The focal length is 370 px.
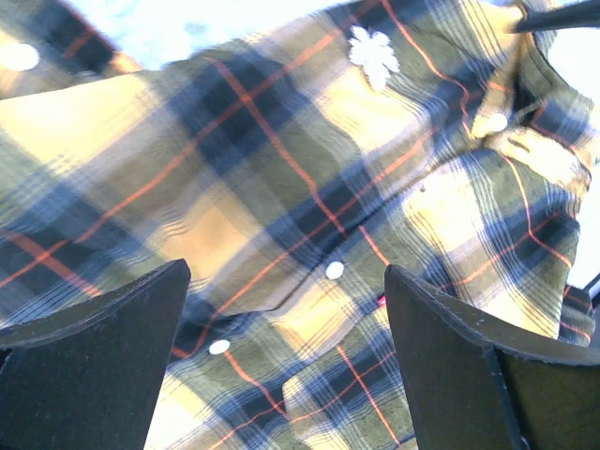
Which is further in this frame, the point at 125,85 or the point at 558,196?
the point at 558,196

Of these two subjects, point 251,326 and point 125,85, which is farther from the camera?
point 251,326

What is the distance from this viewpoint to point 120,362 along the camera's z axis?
0.096 meters

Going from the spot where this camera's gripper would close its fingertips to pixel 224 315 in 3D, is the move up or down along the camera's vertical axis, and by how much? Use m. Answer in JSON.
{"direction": "down", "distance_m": 0.040}

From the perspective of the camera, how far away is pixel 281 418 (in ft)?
0.936

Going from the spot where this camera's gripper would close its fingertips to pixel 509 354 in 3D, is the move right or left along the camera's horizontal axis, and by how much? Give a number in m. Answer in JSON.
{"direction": "right", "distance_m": 0.042}

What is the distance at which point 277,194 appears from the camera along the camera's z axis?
0.712ft

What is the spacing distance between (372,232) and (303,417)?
0.156 meters

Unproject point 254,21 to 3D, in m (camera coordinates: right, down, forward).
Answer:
(-0.028, -0.130, 0.230)

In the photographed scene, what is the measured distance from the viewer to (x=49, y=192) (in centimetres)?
16.4

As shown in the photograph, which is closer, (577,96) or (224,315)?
(224,315)

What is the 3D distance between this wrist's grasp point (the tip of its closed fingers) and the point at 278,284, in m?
0.102

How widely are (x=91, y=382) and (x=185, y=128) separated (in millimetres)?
125

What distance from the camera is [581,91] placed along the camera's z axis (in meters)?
0.278

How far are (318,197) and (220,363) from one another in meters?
0.136

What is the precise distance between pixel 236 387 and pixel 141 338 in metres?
0.179

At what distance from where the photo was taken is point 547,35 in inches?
9.78

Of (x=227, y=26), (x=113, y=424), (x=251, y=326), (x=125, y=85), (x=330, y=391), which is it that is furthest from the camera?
(x=330, y=391)

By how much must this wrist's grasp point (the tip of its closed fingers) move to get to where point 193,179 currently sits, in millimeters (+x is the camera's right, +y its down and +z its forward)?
(-48, -42, 38)

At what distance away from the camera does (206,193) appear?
0.636ft

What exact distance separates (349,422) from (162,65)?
0.294 meters

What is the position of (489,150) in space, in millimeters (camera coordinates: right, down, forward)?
(150, -60, 286)

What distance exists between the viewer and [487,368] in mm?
69

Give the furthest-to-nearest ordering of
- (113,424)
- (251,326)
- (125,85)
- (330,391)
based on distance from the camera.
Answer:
(330,391)
(251,326)
(125,85)
(113,424)

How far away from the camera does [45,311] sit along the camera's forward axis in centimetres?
18.3

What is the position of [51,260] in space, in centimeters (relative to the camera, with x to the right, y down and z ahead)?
(-12.0, 1.6, 17.6)

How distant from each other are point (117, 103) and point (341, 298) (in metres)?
0.189
